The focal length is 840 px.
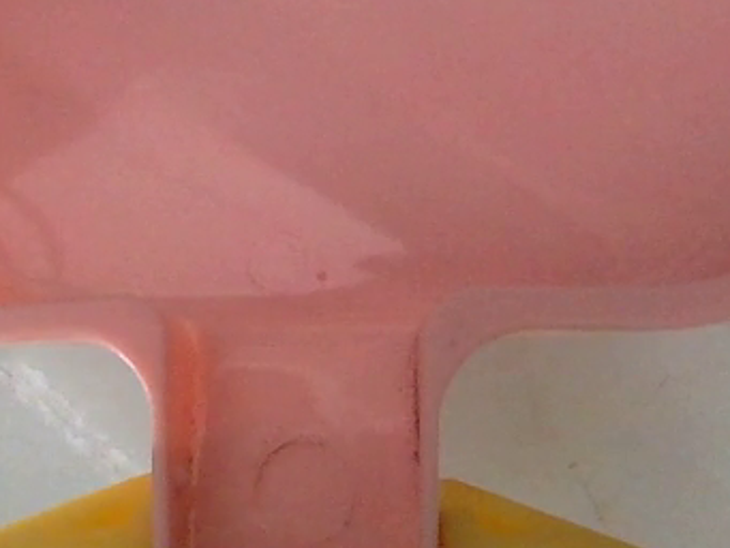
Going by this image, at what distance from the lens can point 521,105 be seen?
0.114 meters

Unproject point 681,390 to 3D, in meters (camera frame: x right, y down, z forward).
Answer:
(0.047, 0.017, 0.130)

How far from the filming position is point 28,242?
11.1cm

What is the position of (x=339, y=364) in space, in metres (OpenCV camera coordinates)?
(-0.002, 0.008, 0.078)

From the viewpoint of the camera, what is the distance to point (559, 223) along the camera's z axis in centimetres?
11.1

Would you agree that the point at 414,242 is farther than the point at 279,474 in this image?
Yes

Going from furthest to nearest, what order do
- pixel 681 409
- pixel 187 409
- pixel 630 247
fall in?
pixel 681 409
pixel 630 247
pixel 187 409

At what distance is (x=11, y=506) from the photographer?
0.152 m

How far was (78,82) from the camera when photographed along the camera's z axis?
0.115 m

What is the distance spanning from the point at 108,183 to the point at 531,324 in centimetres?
6.5

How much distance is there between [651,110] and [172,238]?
0.066 m

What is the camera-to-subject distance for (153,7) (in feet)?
0.382

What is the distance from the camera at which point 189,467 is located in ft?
0.247

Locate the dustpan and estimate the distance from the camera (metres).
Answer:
[343, 28], 0.116 metres

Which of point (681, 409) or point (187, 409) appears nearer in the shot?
point (187, 409)

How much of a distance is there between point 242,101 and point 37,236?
3.4cm

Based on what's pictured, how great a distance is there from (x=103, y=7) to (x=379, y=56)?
4.0 centimetres

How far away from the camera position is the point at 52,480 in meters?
0.151
